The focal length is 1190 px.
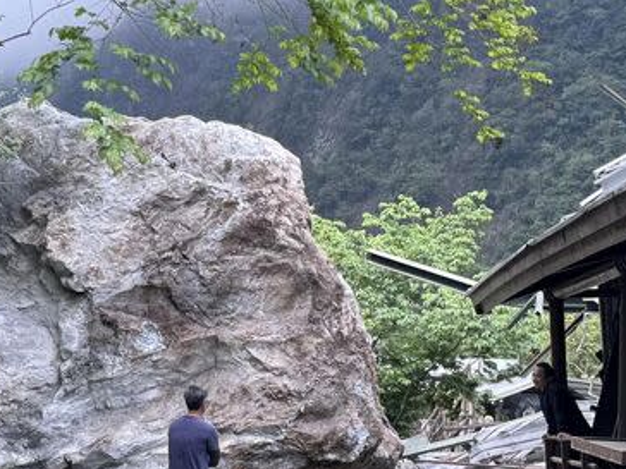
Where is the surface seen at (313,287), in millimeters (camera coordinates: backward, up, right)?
(-12636, -570, 11)

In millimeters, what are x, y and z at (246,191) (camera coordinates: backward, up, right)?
(-12544, 444, -690)

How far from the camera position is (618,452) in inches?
310

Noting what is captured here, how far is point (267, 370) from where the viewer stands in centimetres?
1194

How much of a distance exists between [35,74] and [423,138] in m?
32.6

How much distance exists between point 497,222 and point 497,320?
13.4 meters

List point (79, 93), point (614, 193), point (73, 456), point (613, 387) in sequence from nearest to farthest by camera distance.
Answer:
point (614, 193), point (73, 456), point (613, 387), point (79, 93)

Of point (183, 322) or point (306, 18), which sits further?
point (183, 322)

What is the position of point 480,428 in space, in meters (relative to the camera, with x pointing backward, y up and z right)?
(-18.59, -3.08, 2.66)

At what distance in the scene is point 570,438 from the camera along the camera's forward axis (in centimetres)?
983

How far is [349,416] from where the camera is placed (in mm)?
12109

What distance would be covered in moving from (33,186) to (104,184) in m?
0.72

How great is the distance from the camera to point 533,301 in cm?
2079

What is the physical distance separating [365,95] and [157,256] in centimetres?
3123

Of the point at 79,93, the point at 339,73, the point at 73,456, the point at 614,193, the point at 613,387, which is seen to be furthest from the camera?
the point at 79,93

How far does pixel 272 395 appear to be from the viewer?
38.8ft

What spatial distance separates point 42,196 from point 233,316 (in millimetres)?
2301

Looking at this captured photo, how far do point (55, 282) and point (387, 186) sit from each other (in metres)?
27.5

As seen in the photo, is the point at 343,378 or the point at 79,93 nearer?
the point at 343,378

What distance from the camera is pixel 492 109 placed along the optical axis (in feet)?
120

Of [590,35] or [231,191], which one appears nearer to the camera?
[231,191]

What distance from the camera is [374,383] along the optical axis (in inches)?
504

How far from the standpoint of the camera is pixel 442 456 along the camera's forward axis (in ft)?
52.8
